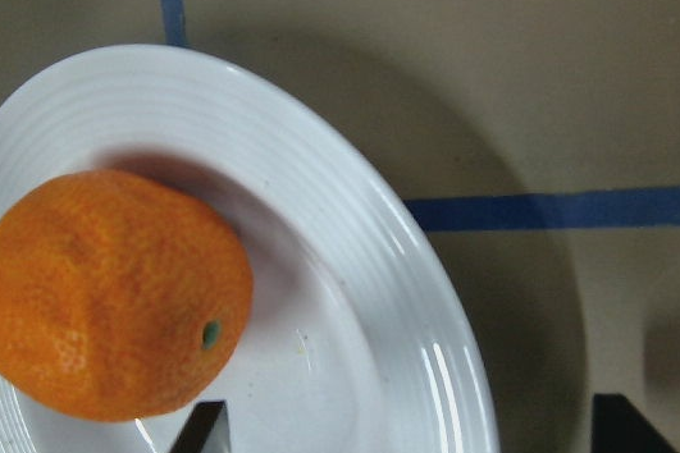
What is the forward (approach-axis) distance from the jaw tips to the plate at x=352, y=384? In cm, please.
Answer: ~2.4 cm
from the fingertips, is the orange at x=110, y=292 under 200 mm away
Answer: yes
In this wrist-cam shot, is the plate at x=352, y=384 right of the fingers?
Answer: no
